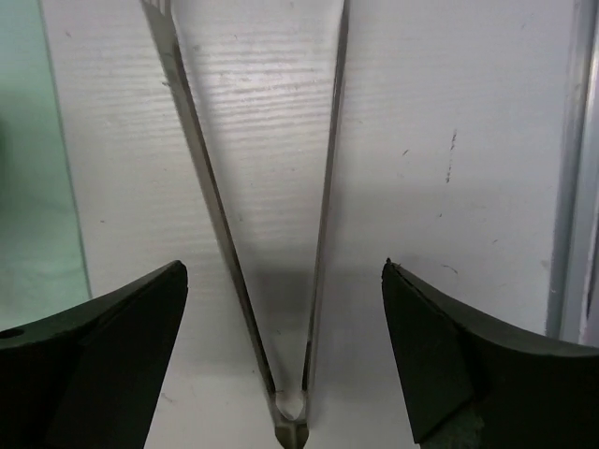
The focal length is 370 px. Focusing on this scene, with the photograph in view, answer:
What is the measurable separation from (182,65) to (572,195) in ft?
0.685

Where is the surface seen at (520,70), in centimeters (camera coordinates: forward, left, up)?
(17.4, -10.6, 7.7)

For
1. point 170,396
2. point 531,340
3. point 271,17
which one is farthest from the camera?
point 170,396

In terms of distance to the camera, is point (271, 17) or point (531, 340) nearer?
point (531, 340)

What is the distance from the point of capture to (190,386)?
0.211 metres

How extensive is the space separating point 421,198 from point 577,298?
10.7 centimetres

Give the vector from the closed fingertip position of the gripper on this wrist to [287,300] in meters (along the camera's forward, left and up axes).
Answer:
(0.050, 0.000, -0.022)

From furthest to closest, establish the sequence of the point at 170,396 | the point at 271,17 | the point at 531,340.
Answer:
the point at 170,396
the point at 271,17
the point at 531,340

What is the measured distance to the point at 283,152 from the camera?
0.183 m

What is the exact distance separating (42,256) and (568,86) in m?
0.284

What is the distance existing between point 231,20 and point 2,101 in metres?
0.121

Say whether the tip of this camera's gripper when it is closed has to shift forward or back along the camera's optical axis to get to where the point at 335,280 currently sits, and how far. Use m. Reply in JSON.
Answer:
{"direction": "forward", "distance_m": 0.047}

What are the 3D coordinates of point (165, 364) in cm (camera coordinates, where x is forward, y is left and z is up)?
(12.5, 4.6, -4.6)

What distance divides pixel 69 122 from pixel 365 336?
0.191 m

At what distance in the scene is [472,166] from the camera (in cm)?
18.3

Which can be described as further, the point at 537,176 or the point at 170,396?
the point at 170,396

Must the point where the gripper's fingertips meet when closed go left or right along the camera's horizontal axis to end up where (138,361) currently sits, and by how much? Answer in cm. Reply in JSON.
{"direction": "left", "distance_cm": 4.0}

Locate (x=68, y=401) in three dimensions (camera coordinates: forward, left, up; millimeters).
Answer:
(73, 47, -35)

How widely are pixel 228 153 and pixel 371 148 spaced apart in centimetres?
7.1

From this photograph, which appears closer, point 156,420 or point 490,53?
point 490,53

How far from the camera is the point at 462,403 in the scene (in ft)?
0.255

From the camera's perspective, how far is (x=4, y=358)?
0.058m

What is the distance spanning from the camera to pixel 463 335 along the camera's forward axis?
7.8 centimetres

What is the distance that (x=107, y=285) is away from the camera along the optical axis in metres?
0.199

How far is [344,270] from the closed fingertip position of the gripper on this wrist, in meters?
0.055

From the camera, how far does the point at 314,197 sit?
187mm

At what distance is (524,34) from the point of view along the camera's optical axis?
171 mm
